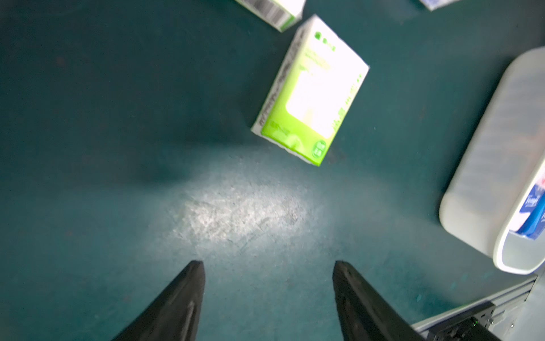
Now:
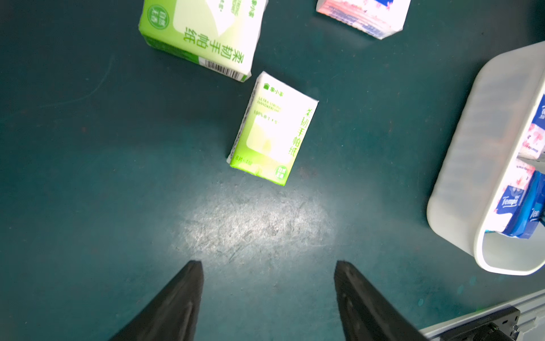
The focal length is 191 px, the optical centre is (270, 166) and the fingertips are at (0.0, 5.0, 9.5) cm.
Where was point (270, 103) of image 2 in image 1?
[319, 58]
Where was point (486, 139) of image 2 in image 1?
[516, 136]
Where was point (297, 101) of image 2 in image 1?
[349, 61]
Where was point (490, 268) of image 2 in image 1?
[503, 267]
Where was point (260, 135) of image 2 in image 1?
[303, 98]
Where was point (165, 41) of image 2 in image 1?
out of view
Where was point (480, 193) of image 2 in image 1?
[507, 190]
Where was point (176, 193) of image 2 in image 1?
[184, 165]
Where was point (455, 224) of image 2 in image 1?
[474, 222]
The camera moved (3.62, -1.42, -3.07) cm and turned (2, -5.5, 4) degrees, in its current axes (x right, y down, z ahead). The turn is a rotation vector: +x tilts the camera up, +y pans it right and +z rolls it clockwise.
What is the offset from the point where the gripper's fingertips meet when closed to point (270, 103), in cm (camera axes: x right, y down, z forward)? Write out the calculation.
Match in image 1: (319, 58)
Lens distortion: small
Corrected for the turn = (319, 58) rotated by (-2, 5.5, -4) degrees = (330, 60)
Disparity in x = 330 - 270 = 60 px
Pixels from centre = 330 - 270 = 60 px
Depth = (focal length * move right - pixels from centre * move ahead) / disparity = (191 * 3.62 - 60 * (-3.07)) / 60 = (691.42 - (-184.2)) / 60 = 875.62 / 60 = 14.6 cm
Right of the camera ~ 0.0 cm
Down from the camera ~ -4.5 cm
Offset = (right, down, depth) - fingertips = (0.0, -4.5, 14.6) - (0.0, 5.0, 9.5) = (0.0, -9.5, 5.1) cm
Would closing now pinch that exact spot? no
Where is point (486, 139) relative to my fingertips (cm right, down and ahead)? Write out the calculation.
Match in image 1: (516, 136)
Lens distortion: small
Corrected for the turn = (516, 136) rotated by (-2, 5.5, -4) degrees = (567, 119)
Disparity in x = 567 - 486 = 81 px
Pixels from centre = 567 - 270 = 297 px
Depth = (focal length * move right - pixels from centre * move ahead) / disparity = (191 * 3.62 - 297 * (-3.07)) / 81 = (691.42 - (-911.79)) / 81 = 1603.21 / 81 = 19.8 cm
Right of the camera ~ 22.5 cm
Down from the camera ~ -2.6 cm
Offset = (right, down, depth) - fingertips = (22.5, -2.6, 19.8) - (0.0, 5.0, 9.5) = (22.5, -7.6, 10.3) cm
Would closing now pinch that exact spot? no
